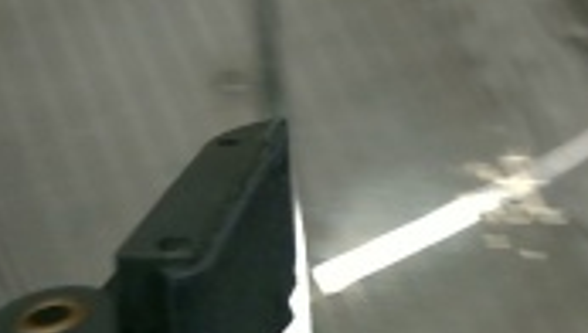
Input: The thin chopstick located at (263, 18) — depth? Measure in cm. Roughly is fine. Answer in a sentence.
Output: In camera coordinates, the thin chopstick located at (263, 18) has a depth of 25 centimeters.
Input: Tell me the distance from the camera to pixel (107, 266). Measure in cm. Roughly is fine. Answer in a sentence.
Output: In this image, the depth of pixel (107, 266) is roughly 22 centimeters.
Input: Depth to pixel (392, 188), please. Measure in cm. Roughly is fine. Answer in a sentence.
Output: Pixel (392, 188) is at a depth of 23 centimeters.
Input: depth from camera for pixel (96, 56)
Measure in cm. Roughly is fine. Answer in a sentence.
Output: From the viewpoint of this photo, pixel (96, 56) is 25 centimeters away.
Input: From this vantage point, how far off is pixel (188, 307)? Measure in cm. Roughly is fine. Answer in a sentence.
Output: Seen from the camera, pixel (188, 307) lies at a depth of 7 centimeters.
Input: depth from camera for pixel (270, 171)
Measure in cm. Roughly is fine. Answer in a sentence.
Output: Relative to the camera, pixel (270, 171) sits at a depth of 9 centimeters.
Input: Tell me how far into the scene pixel (579, 141) sits, measured from the camera. Measure in cm. Roughly is fine. Answer in a sentence.
Output: From the viewpoint of this photo, pixel (579, 141) is 23 centimeters away.
